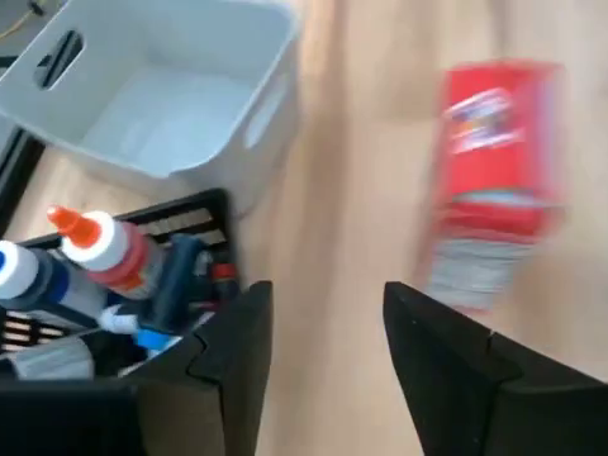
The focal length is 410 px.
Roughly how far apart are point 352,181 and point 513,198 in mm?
160

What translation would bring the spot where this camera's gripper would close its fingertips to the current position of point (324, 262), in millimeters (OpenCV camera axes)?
(6, 3, 160)

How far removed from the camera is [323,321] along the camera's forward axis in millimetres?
253

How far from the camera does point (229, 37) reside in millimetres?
312

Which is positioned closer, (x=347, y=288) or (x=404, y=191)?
(x=347, y=288)

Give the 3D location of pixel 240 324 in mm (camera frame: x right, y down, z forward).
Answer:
(-12, 18, 78)

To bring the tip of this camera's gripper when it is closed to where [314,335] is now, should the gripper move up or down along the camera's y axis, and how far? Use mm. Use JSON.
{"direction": "down", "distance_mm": 45}

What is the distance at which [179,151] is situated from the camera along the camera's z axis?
1.081 feet

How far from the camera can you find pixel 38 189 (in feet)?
1.110

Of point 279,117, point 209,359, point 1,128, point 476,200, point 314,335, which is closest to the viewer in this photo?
point 209,359

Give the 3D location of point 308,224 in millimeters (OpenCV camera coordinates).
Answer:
(3, -2, 283)

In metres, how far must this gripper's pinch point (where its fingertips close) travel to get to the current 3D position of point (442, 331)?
0.038

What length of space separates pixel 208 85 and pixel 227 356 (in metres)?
0.330

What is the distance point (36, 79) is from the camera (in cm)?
31.8

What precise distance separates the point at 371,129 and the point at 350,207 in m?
0.067

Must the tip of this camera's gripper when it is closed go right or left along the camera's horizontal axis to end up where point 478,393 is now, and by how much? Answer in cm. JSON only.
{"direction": "right", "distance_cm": 1.9}

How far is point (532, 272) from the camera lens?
0.246 m

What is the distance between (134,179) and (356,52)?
0.683 feet

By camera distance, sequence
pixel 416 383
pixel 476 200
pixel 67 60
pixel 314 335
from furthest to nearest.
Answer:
pixel 67 60
pixel 314 335
pixel 476 200
pixel 416 383

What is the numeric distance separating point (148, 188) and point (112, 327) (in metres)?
0.095

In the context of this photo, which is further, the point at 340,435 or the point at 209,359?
the point at 340,435

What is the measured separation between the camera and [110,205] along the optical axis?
12.52 inches

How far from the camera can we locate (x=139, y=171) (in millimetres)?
250

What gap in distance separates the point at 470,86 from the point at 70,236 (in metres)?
0.180

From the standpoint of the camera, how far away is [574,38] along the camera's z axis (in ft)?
1.035

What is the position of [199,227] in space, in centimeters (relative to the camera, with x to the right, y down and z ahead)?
(-6.6, 0.0, 25.9)

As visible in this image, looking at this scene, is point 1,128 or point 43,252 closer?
point 43,252
